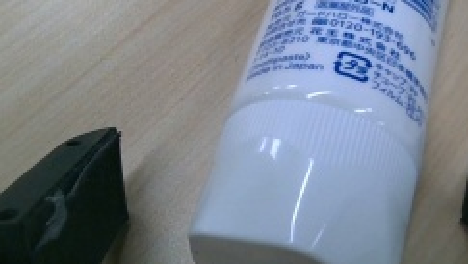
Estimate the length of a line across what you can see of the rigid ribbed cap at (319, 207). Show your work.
Actual span ≈ 3.4 cm
Endpoints: (209, 182), (406, 228)
Apparent span = √((406 - 209)² + (228 - 182)²) = 202 px
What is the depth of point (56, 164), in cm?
7.2
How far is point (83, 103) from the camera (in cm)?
12.2
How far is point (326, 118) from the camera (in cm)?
7.0
